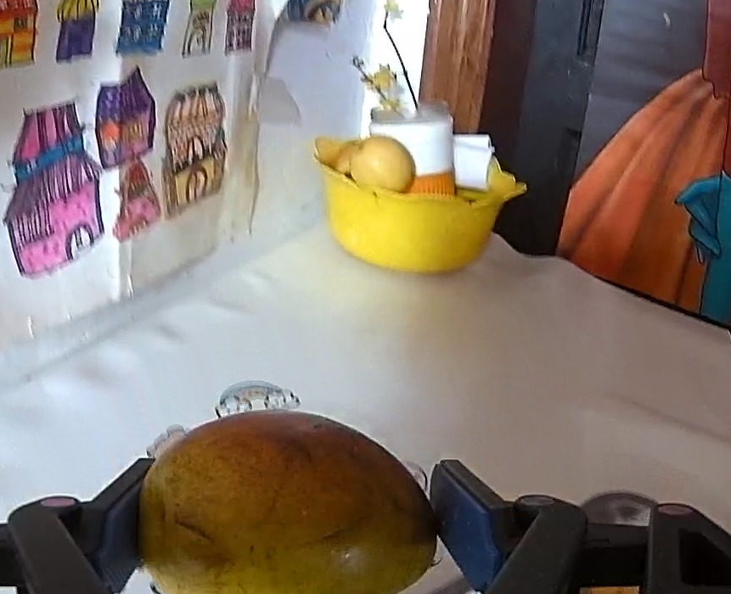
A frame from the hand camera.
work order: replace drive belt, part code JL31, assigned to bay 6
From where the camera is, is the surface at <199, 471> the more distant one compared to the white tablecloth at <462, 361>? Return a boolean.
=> False
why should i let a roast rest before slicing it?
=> resting lets the juices settle back into the meat so less runs out when you cut it.
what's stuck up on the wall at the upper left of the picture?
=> those are colorful drawings of little houses.
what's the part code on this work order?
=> JL31
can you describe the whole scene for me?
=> a gripper holds a greenish-brown mango over a table with a white covering. at the back there's a yellow bowl with round yellow fruit and a white container in it, and colorful house drawings are on the wall to the left. on the right is a dark area with a picture showing big orange and teal shapes.
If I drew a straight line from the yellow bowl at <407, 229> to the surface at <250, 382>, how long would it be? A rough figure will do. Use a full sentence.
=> The straight-line distance between the yellow bowl at <407, 229> and the surface at <250, 382> is 9 inches.
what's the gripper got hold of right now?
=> it's holding a mango between its two jaws.
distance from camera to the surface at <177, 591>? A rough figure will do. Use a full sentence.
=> The picture puts the surface at <177, 591> at a depth of 4 inches.
